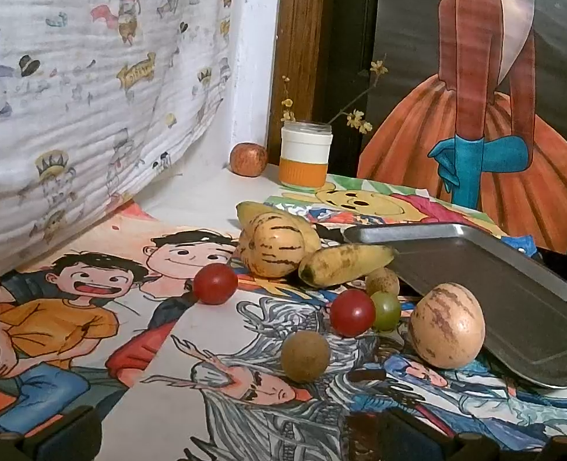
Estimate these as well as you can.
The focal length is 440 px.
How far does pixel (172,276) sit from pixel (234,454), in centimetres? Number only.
19.5
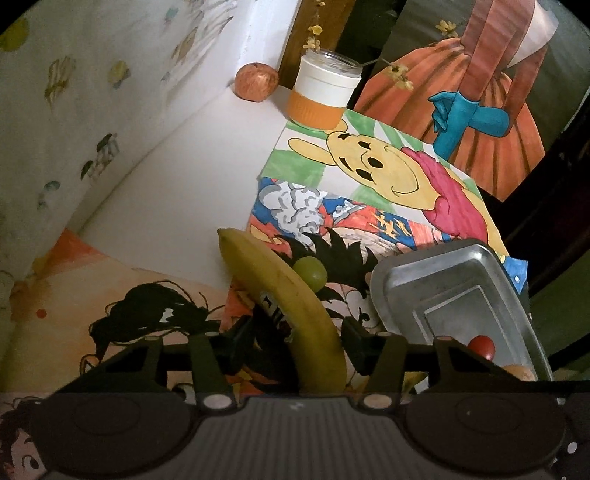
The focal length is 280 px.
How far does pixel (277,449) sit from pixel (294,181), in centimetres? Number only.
24.9
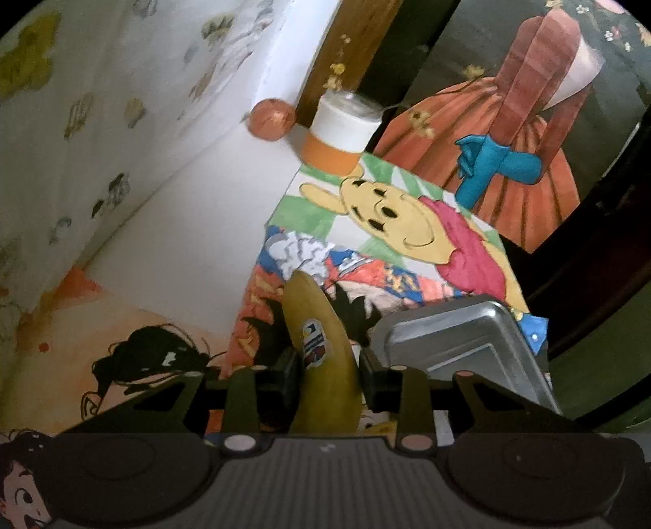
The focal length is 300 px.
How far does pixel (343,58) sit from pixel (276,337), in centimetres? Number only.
38.9
